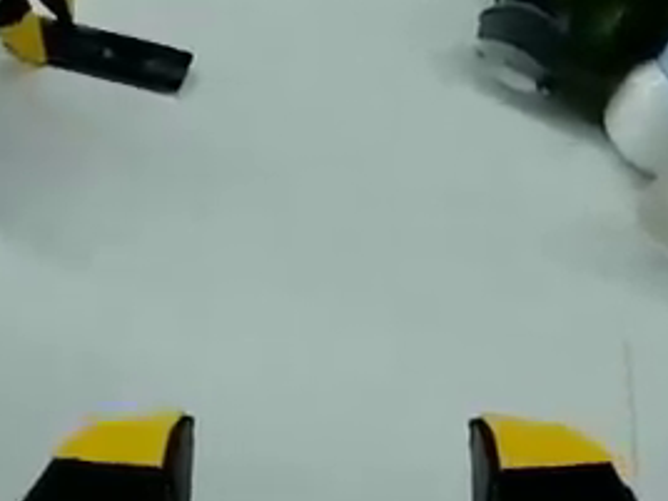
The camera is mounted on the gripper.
Question: Find the distance between point (484, 41) and the camera.
Answer: 0.476 meters

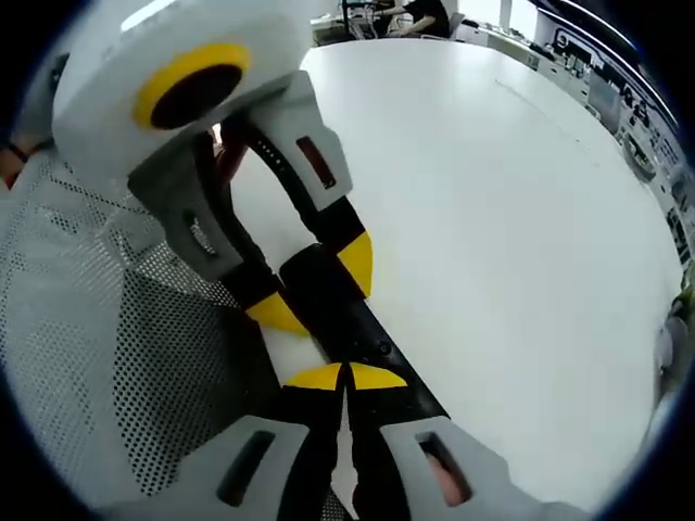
Question: Find the distance between point (414, 210) and the camera.
Answer: 0.181 meters

